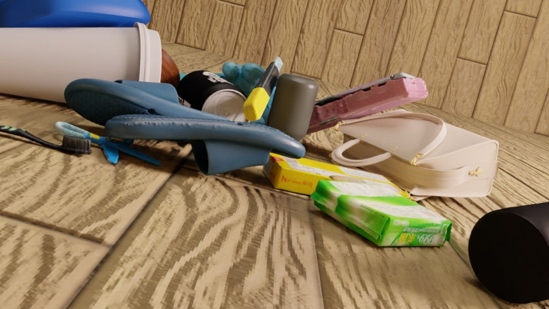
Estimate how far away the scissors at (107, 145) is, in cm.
63.8
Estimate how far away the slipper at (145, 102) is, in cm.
71.5
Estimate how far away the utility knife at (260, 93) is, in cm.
85.5
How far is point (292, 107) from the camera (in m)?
0.832
